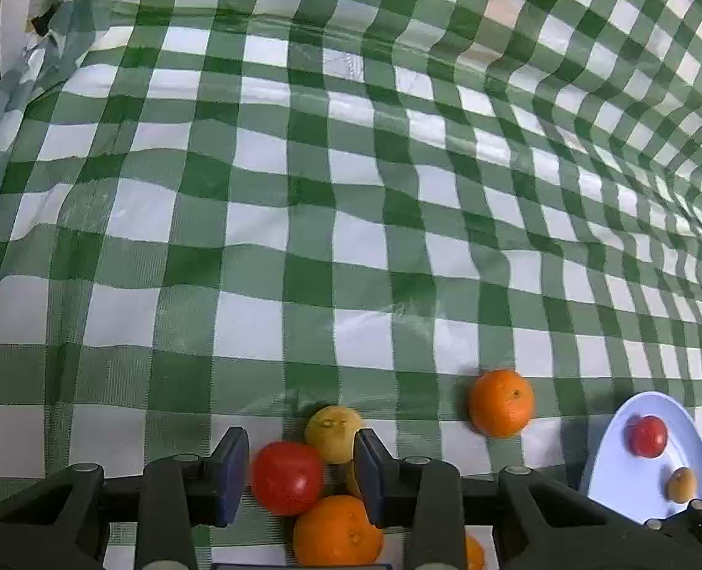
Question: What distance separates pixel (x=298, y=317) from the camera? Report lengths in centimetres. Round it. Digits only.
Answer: 23

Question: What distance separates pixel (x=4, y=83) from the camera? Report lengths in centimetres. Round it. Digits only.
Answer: 20

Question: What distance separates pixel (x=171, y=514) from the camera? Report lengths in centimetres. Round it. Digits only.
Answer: 7

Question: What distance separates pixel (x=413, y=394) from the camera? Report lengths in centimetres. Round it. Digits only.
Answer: 24

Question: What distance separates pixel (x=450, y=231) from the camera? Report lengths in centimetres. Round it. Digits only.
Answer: 30

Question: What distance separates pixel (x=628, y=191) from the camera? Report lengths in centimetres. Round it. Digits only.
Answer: 43

